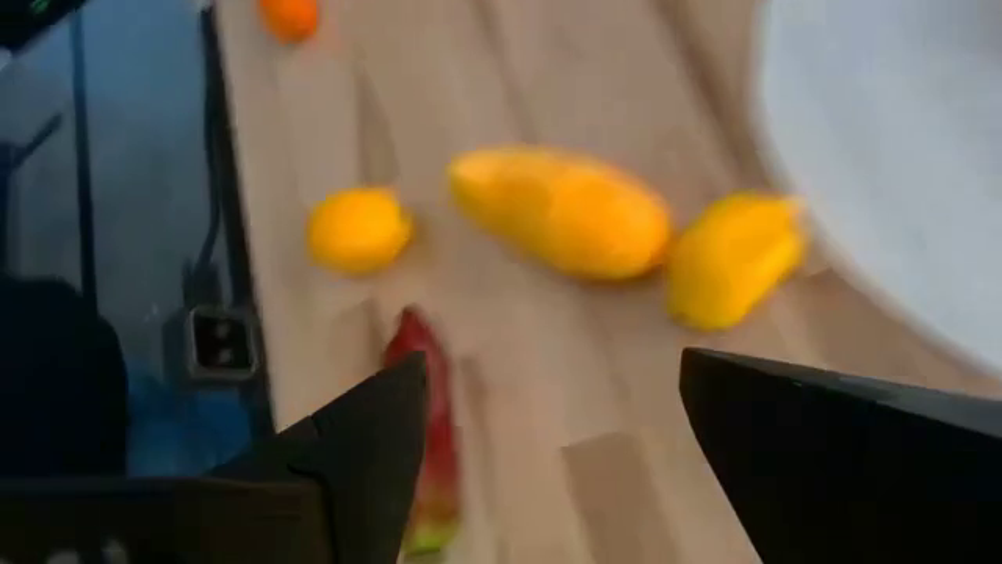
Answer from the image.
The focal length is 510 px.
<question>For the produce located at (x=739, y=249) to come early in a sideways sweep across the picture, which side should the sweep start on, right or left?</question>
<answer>Right.</answer>
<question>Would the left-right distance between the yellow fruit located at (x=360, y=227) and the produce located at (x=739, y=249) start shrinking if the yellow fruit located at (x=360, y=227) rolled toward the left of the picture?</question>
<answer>No.</answer>
